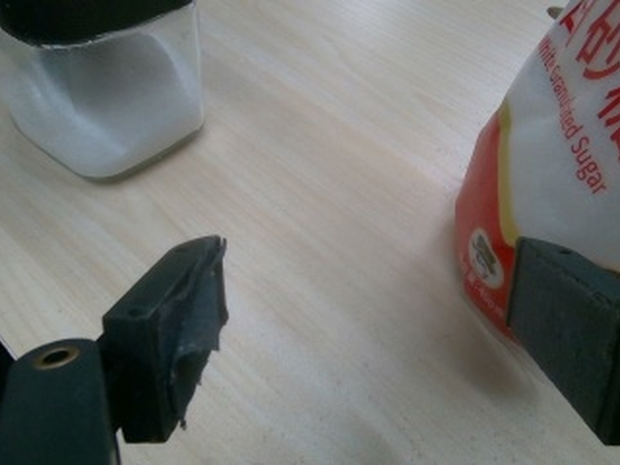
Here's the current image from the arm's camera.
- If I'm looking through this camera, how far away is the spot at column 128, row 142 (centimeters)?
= 18.6
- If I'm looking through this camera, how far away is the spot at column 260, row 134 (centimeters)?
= 22.9
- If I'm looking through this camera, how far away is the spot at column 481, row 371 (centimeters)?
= 15.8
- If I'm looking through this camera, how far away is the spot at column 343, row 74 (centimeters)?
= 27.7
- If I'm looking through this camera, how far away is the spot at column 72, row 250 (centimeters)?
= 17.0
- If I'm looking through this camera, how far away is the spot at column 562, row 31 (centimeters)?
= 13.1
